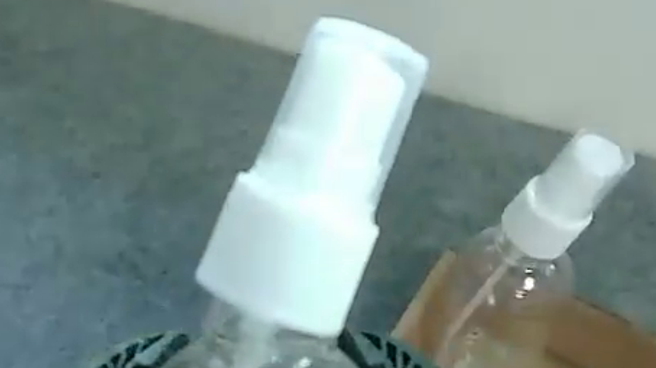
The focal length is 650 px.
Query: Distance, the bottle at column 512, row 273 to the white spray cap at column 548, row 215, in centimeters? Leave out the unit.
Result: 3.3
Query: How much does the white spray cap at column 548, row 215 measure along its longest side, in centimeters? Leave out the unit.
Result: 4.6
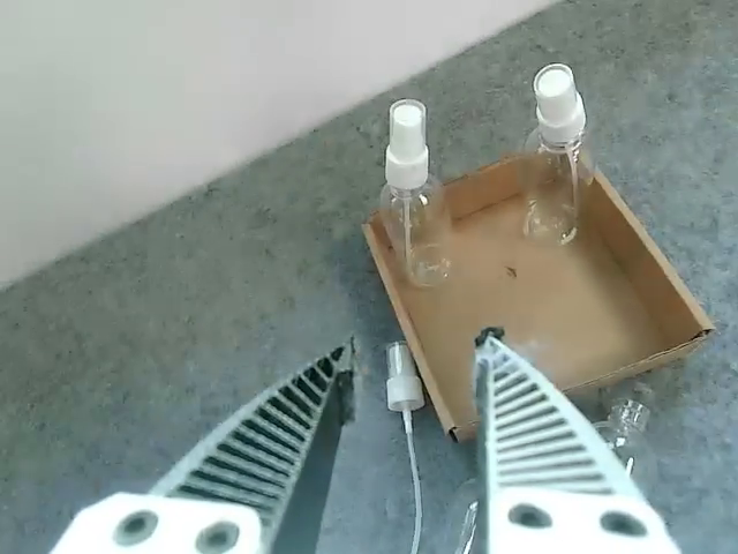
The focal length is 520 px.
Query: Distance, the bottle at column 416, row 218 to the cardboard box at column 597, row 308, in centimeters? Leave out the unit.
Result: 13.2
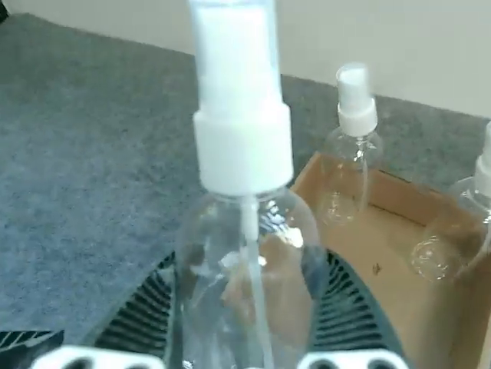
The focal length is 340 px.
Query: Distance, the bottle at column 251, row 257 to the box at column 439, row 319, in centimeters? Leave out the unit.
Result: 21.5
